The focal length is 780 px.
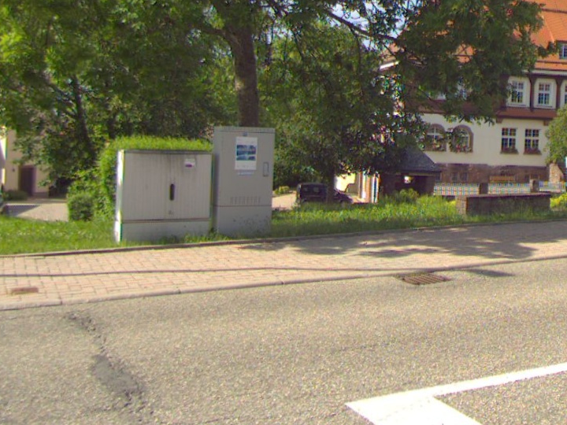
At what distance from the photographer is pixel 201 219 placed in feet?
34.3

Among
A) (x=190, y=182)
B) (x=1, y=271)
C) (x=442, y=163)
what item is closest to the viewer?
(x=1, y=271)

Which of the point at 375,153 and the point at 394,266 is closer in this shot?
the point at 394,266

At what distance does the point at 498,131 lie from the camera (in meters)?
57.4

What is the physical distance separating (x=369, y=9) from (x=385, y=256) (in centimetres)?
612

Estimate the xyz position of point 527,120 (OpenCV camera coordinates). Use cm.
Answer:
(1877, -678, 5756)

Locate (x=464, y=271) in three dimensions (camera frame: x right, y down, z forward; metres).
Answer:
(1.86, 0.59, 7.89)

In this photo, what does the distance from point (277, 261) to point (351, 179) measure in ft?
227

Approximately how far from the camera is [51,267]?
8.24 m

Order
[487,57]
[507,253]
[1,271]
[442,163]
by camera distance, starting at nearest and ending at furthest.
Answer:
[1,271] < [507,253] < [487,57] < [442,163]

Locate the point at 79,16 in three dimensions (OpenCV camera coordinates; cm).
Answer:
(-254, -239, 1020)

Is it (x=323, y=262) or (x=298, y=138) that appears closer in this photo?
(x=323, y=262)

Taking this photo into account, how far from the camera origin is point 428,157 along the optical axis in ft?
161

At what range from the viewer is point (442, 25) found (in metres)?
12.3

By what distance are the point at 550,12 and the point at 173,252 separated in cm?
5801

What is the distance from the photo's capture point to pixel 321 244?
9.37 meters

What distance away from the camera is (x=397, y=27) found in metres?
11.6

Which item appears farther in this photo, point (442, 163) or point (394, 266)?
point (442, 163)

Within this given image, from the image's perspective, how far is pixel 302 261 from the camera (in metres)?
8.30

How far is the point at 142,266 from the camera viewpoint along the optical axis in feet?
26.5

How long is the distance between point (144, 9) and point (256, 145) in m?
2.23

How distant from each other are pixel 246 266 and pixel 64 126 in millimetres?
14629

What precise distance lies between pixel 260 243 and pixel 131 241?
4.85 feet
